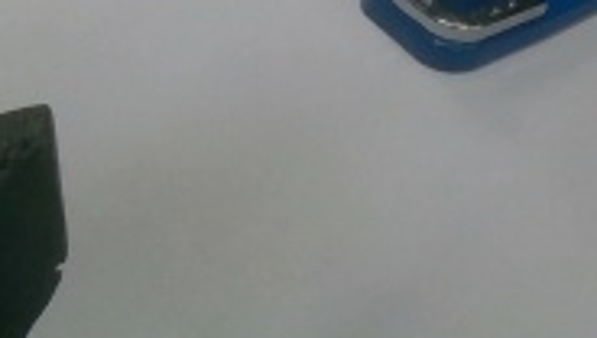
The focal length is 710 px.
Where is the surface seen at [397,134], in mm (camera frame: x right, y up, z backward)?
(32, 11, -226)

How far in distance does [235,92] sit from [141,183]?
4.8 cm

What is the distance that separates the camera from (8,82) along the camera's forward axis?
23.2 centimetres

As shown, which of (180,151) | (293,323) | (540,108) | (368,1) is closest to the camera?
(293,323)

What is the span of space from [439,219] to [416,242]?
11mm

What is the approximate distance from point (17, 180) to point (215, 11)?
0.20 m

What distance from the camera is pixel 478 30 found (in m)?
0.24

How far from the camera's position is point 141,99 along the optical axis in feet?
0.76

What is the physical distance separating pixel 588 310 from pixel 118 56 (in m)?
0.17

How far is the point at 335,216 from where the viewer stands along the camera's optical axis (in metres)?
0.20

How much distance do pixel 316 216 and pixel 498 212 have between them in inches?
2.08

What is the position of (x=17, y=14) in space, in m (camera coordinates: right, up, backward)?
(-0.105, 0.057, -0.258)

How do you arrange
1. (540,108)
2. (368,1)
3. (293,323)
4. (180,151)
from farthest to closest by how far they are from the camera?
1. (368,1)
2. (540,108)
3. (180,151)
4. (293,323)

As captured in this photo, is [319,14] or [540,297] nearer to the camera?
[540,297]

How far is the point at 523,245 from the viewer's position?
0.20 meters

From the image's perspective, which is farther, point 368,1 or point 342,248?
point 368,1

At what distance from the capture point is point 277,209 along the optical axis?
0.20m

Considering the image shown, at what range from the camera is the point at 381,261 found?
194 mm

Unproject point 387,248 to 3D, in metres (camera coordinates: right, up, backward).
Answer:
(0.024, -0.021, -0.196)

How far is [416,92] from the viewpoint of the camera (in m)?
0.24

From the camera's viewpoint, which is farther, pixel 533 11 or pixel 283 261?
pixel 533 11

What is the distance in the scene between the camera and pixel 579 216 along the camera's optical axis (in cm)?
20.7

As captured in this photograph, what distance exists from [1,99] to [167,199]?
7.0 centimetres
